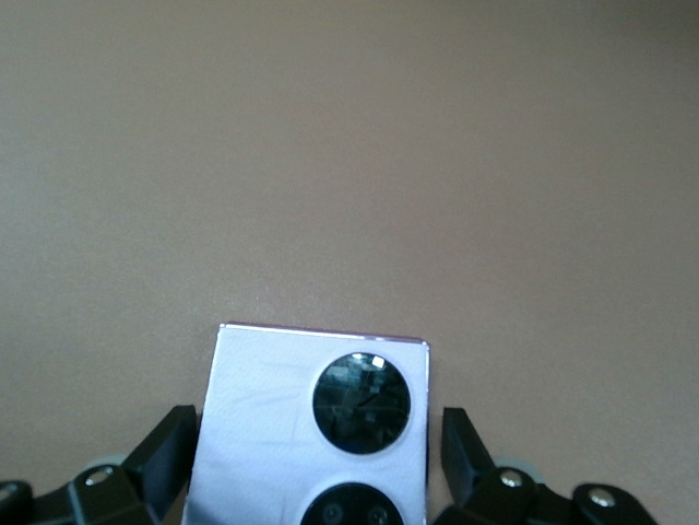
(1) 300 millimeters — is the phone at (312, 426) closer than that to the camera?
Solution: Yes
(2) Give an estimate of the distance between the point at (671, 89) and the point at (141, 476). (in mm)
Solution: 297
(3) From this vantage point, how far off is the point at (57, 228), in mm?
Solution: 181
(4) I'm checking: the point at (653, 455) further than 100 millimeters from the camera?
Solution: Yes
(5) please estimate depth for the point at (137, 228)
(in mm)
Solution: 183
(6) Distance of the point at (141, 476) from the lens, in mm?
Solution: 112
